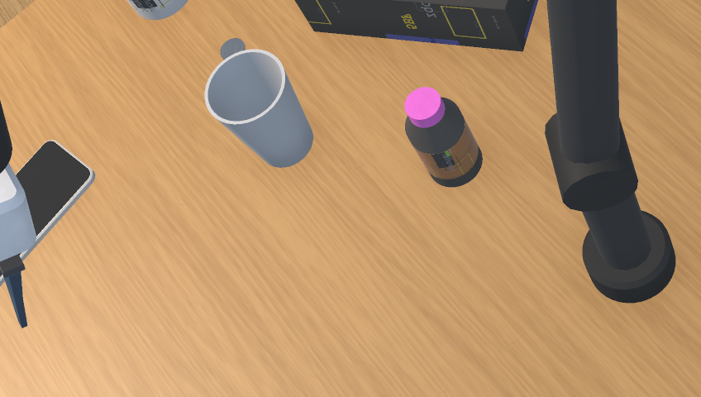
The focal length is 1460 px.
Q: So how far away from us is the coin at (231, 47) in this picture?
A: 1.38 meters.
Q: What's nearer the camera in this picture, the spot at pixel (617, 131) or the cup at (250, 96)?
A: The spot at pixel (617, 131).
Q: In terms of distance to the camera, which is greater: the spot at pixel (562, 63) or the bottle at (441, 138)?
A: The bottle at (441, 138).
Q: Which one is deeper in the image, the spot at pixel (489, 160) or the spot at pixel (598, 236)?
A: The spot at pixel (489, 160).
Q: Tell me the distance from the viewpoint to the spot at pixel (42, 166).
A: 1.38 meters.
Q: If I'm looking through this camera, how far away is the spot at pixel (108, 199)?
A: 1.35 meters.
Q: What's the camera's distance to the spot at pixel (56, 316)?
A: 1.31 meters.
